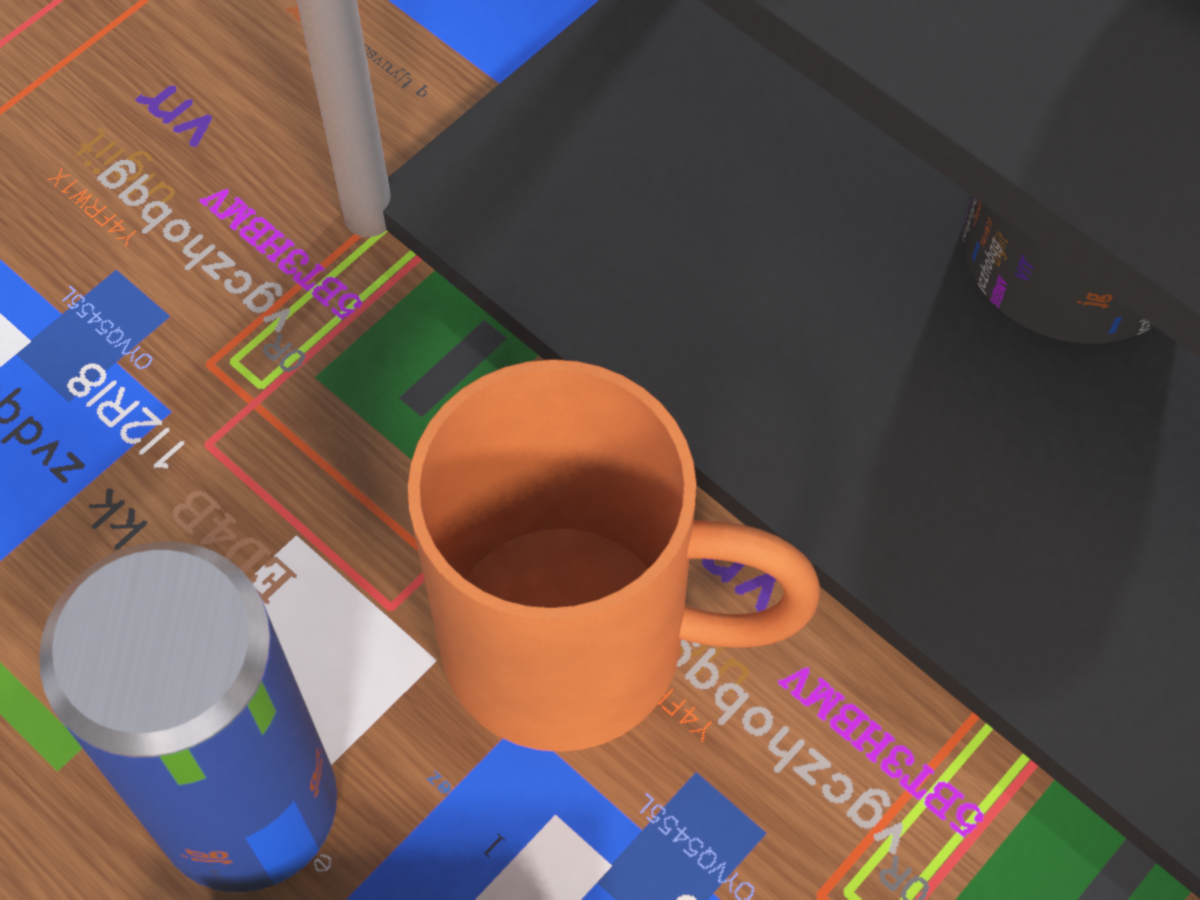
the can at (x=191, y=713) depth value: 427 mm
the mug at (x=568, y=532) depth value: 590 mm
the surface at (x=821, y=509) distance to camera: 585 mm
